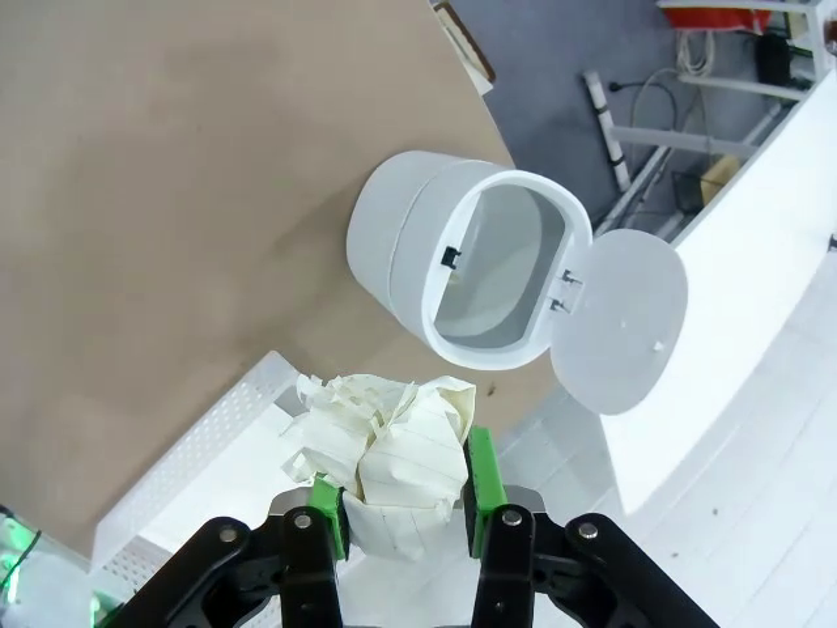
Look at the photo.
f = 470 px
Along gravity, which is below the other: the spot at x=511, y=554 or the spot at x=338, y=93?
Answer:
The spot at x=338, y=93.
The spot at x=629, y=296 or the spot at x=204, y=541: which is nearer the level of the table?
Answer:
The spot at x=629, y=296.
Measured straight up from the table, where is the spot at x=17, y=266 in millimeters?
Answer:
About 0 mm.
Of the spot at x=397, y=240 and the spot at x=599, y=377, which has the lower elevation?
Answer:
The spot at x=397, y=240.
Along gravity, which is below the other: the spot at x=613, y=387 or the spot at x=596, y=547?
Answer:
The spot at x=613, y=387.
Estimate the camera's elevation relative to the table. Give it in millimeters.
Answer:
About 357 mm.
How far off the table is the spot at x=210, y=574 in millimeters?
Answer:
About 293 mm.
